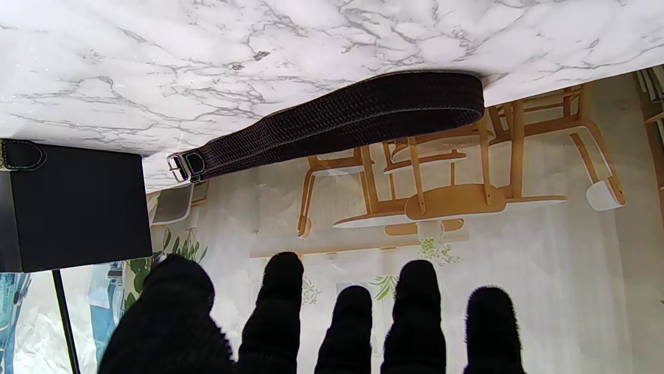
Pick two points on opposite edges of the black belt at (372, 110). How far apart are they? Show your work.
Real span ≈ 37.4 cm
Edges: (190, 149), (482, 88)
Span in pixels = sqrt((482 - 190)^2 + (149 - 88)^2) = 298 px
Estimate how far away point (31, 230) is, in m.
0.37
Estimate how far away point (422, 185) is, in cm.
65.7
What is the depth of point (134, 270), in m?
1.09
